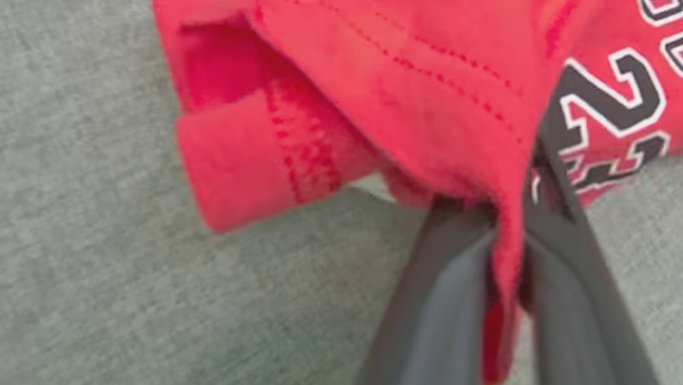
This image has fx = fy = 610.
Is point (x=318, y=48) less than 20cm from the camera? Answer: Yes.
Can you estimate how far point (x=538, y=75) is from point (x=81, y=321)? Report lengths in centimeters. Answer: 8.8cm.
distance point (x=318, y=48) and point (x=448, y=158)
Report lengths in centimeters. Answer: 3.0cm.
quick q: point (x=538, y=75) farther from cam than point (x=131, y=175)? Answer: No.
Can you tell how far point (x=469, y=196) is from the camera? Report lengths in centimeters. Answer: 8.9cm.
What's the distance to point (x=324, y=268) from the camera position? Report lengths in centimeters. Answer: 12.9cm.
Point (x=448, y=158) nearer to the lens than point (x=81, y=321)? Answer: Yes.
